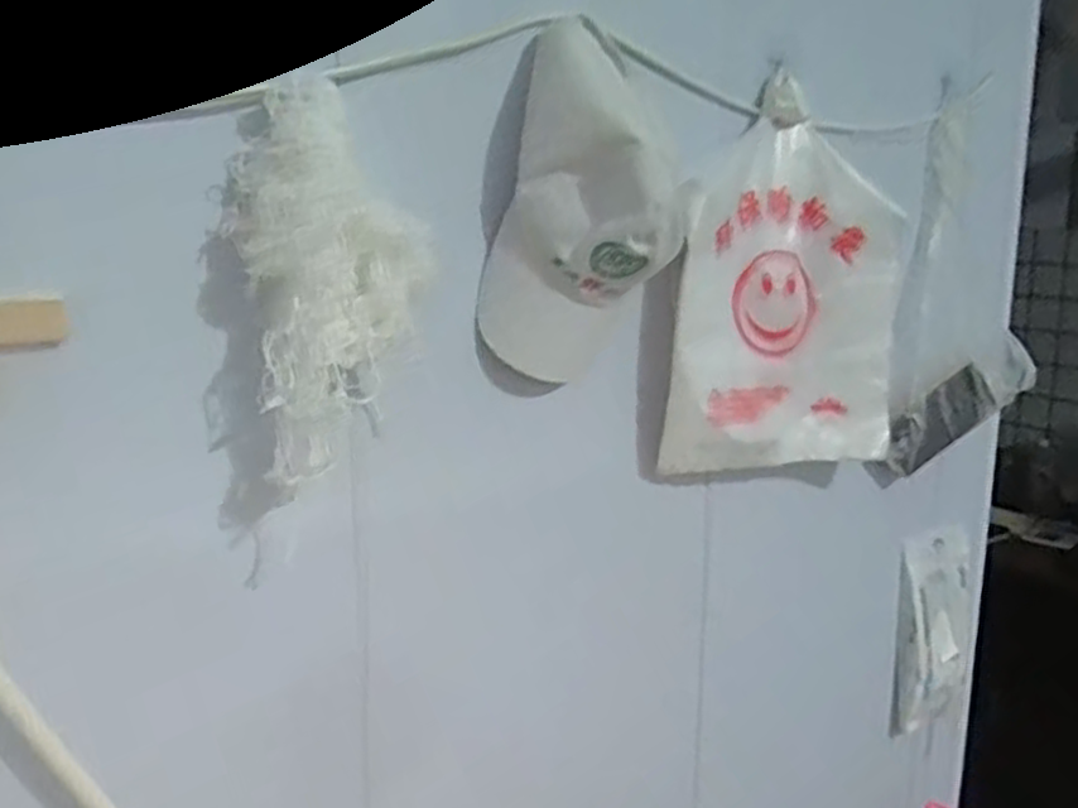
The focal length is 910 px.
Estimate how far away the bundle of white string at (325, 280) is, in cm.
68.1
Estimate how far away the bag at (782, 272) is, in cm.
98.3
